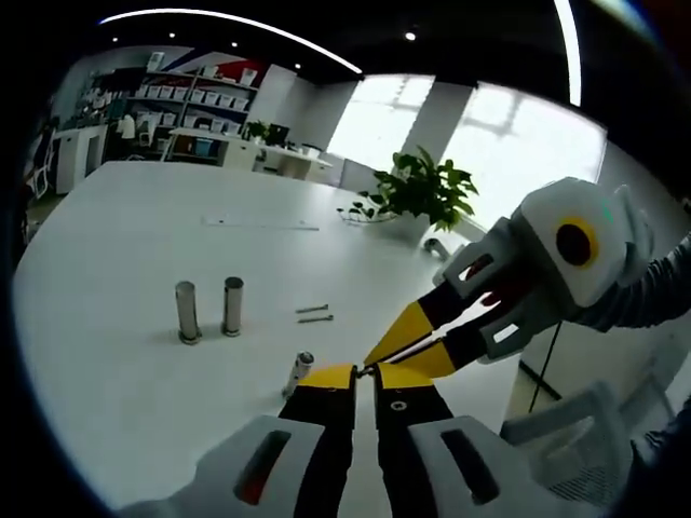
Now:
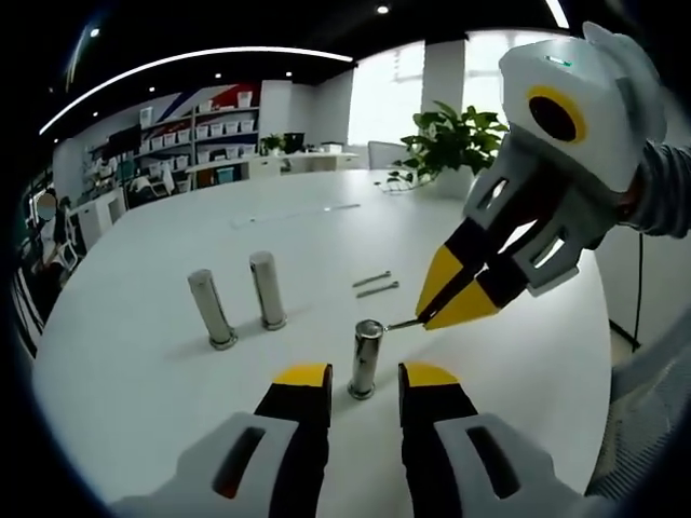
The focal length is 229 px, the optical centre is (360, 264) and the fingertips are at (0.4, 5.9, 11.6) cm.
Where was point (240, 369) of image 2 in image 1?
[202, 368]
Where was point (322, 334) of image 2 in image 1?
[268, 348]
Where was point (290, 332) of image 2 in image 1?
[245, 342]
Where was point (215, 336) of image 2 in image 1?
[185, 331]
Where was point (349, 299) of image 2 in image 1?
[292, 323]
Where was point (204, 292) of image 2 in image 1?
[185, 297]
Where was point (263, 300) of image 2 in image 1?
[229, 314]
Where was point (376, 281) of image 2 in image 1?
[315, 311]
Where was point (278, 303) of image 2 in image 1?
[239, 318]
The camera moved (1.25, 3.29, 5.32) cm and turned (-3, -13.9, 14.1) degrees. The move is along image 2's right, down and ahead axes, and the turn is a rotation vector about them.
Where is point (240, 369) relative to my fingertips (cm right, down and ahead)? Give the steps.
Match in image 1: (202, 368)
Lens distortion: too large to triangulate
Estimated depth ≈ 14.2 cm
Right of the camera ≈ -9.0 cm
Down from the camera ≈ 7.9 cm
From the fingertips = (right, down, depth) − fingertips = (-9.0, 7.9, 14.2) − (0.4, 5.9, 11.6) = (-9.4, 2.0, 2.6) cm
If I closed now, would that point be between the fingertips? no
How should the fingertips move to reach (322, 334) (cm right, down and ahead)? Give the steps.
Match in image 1: (268, 348)
Lens distortion: too large to triangulate
Estimated depth ≈ 18.5 cm
Right of the camera ≈ -3.2 cm
Down from the camera ≈ 5.8 cm
From the fingertips = (right, down, depth) − fingertips = (-3.2, 5.8, 18.5) − (0.4, 5.9, 11.6) = (-3.6, -0.1, 6.9) cm
If I closed now, would that point be between the fingertips? no
